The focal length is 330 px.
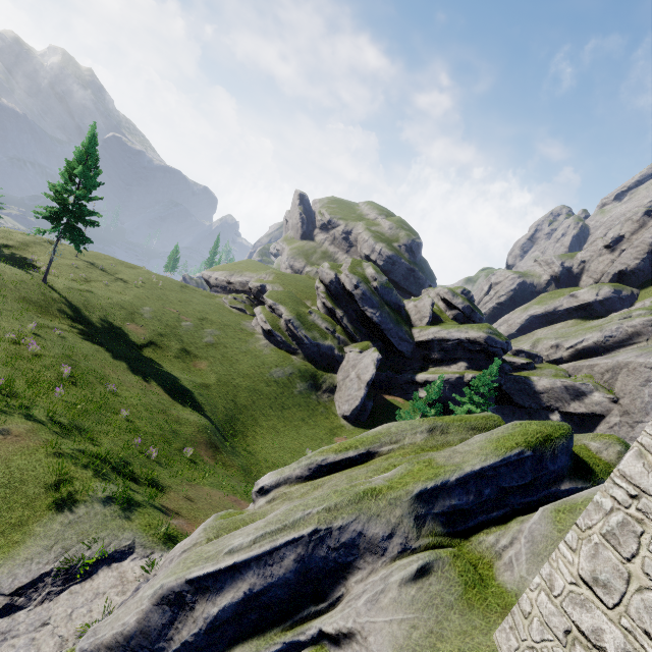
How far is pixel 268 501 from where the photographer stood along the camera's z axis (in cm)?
805

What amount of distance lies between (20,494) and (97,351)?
18.4m

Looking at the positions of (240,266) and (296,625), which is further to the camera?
(240,266)

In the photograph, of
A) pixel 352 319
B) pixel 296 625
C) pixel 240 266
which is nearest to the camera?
pixel 296 625

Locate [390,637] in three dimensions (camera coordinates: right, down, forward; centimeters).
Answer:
(104, 498, 522)

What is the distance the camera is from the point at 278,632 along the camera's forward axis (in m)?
5.98

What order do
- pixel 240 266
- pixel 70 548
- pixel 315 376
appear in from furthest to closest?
pixel 240 266 > pixel 315 376 > pixel 70 548

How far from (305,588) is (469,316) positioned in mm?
51156

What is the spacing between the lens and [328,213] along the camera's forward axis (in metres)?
79.2

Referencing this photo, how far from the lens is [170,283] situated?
5094cm

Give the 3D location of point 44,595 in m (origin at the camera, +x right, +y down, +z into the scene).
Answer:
(-7.35, 7.03, 8.51)

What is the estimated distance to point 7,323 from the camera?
22.5m

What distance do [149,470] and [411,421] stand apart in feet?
41.7

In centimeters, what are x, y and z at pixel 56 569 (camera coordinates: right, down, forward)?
(-748, 677, 905)

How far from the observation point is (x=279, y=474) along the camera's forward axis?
833 centimetres

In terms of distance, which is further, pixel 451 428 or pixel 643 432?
pixel 451 428

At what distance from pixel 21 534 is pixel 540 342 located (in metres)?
60.9

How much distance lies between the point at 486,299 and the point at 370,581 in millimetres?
82962

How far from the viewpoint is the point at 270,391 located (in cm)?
3675

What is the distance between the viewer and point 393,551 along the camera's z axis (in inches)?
239

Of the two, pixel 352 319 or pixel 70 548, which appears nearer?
pixel 70 548

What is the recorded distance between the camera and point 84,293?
34.0 meters

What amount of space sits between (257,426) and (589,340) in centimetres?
4982
